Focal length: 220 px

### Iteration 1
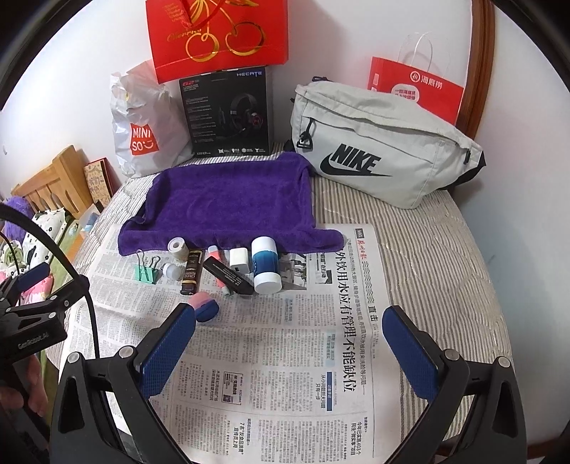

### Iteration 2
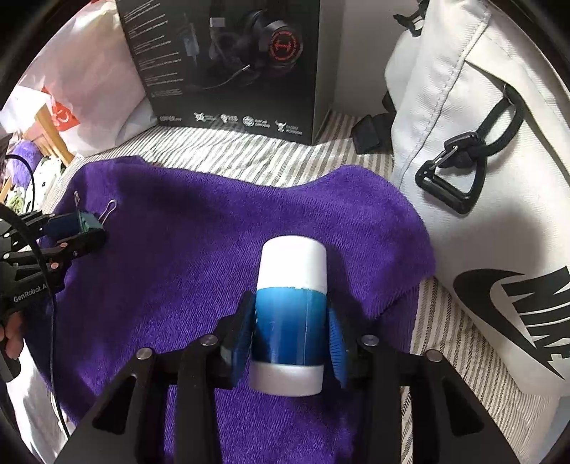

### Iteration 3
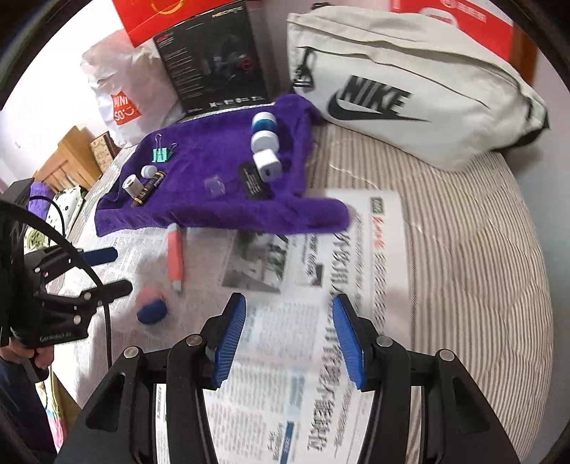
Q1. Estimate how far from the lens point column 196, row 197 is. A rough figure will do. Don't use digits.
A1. Twenty-seven centimetres.

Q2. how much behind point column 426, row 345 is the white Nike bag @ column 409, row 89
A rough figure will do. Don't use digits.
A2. Three centimetres.

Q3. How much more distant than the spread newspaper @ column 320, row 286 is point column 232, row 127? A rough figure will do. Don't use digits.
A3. Fourteen centimetres.

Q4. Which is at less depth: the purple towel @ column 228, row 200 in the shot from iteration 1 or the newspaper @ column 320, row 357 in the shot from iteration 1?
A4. The newspaper.

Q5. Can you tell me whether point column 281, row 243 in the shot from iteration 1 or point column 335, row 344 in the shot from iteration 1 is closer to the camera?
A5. Point column 335, row 344 in the shot from iteration 1.

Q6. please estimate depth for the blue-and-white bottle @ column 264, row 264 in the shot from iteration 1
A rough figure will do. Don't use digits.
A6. Twenty-eight centimetres.

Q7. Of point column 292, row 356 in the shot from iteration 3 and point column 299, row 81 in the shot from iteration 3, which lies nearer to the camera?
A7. Point column 292, row 356 in the shot from iteration 3.

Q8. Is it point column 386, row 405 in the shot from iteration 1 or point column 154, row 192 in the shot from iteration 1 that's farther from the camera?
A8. Point column 154, row 192 in the shot from iteration 1.

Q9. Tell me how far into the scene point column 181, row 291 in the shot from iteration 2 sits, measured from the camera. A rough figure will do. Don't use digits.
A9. Thirteen centimetres.

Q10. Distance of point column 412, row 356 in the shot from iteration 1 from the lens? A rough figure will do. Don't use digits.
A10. Seven centimetres.

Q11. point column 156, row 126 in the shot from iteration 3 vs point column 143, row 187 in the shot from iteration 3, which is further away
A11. Point column 156, row 126 in the shot from iteration 3.

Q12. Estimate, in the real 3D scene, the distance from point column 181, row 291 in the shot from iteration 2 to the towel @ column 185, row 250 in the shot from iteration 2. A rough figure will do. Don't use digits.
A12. Three centimetres.

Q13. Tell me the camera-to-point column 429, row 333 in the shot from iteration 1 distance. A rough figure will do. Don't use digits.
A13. Twenty-four centimetres.

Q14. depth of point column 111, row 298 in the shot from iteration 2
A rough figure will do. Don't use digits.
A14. Twelve centimetres.

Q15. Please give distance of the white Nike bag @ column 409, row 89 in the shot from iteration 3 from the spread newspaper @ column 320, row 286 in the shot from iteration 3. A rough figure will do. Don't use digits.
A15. Twenty-four centimetres.

